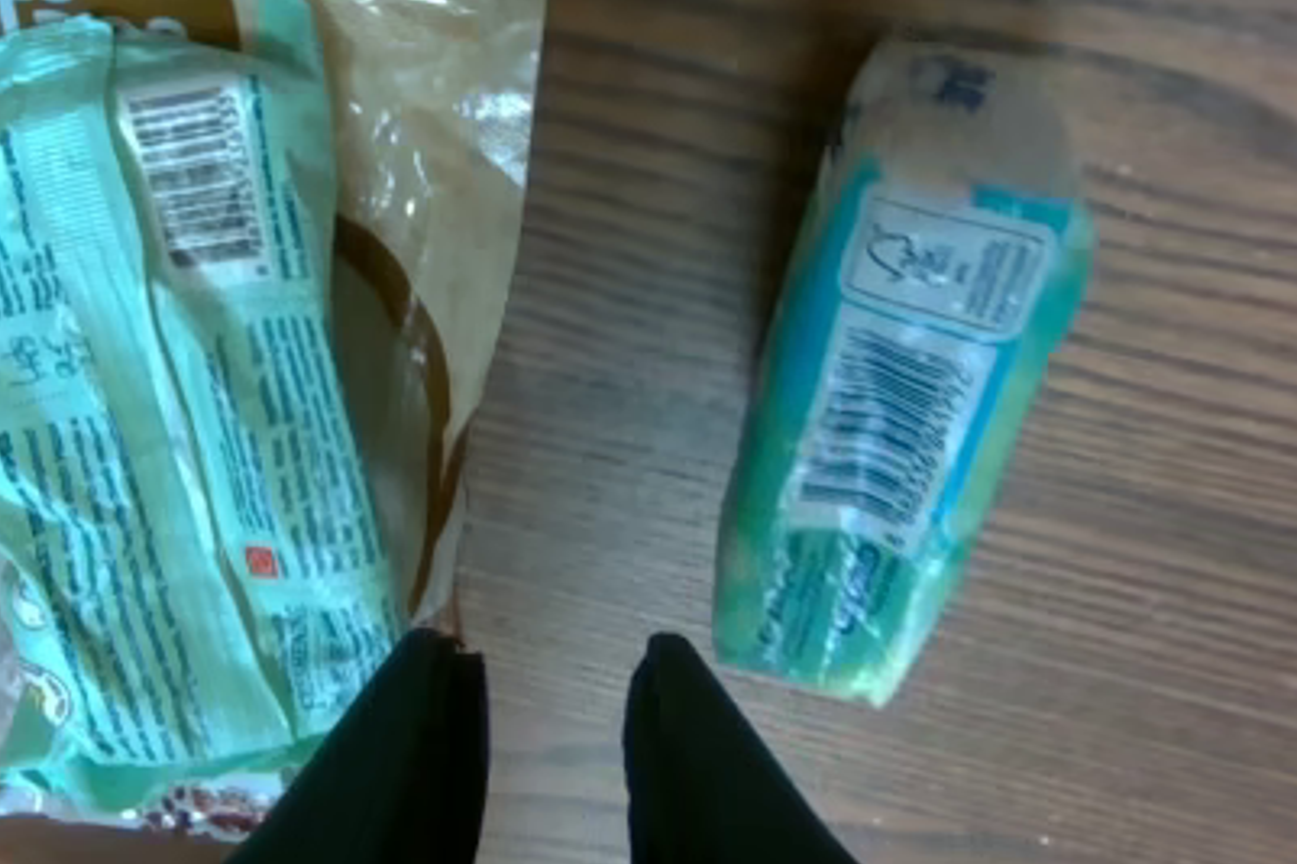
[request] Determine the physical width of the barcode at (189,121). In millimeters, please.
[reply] The barcode at (189,121): about 14 mm.
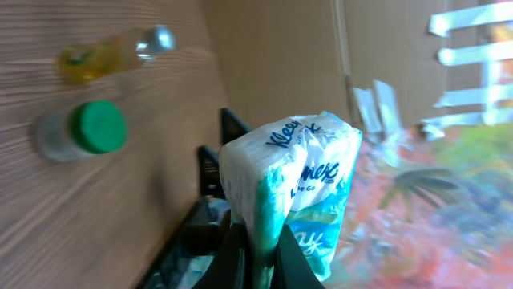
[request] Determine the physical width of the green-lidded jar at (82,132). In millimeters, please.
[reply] The green-lidded jar at (82,132): about 60 mm.
